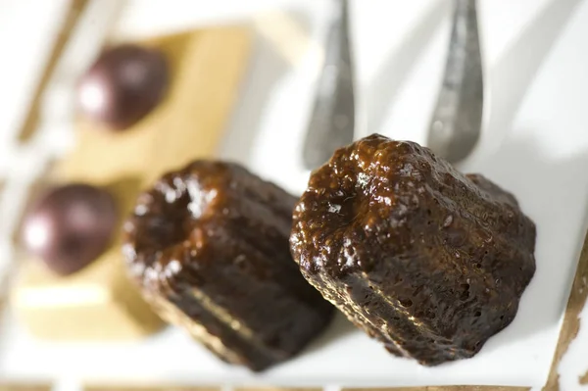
Would you say the chocolate ball at (71, 226) lies more than 58 centimeters from where the camera is?
no
Work out how far the wooden board is from the camera's viewpoint. [cm] Roughly is fine. Number only.
26
Distance of point (83, 98) from the lens (cm)? Roughly is fine. Number only.
27
From where this photo was taken, how far away is point (74, 244) (cm)? Roughly is fine. Number only.
25
Give me the range from the camera to point (263, 9). [cm] Roughly is fine. Number only.
27
Distance of the chocolate ball at (71, 226) relative to the wooden board at (126, 176) (cm)? Roughly is fine. Number only.
2
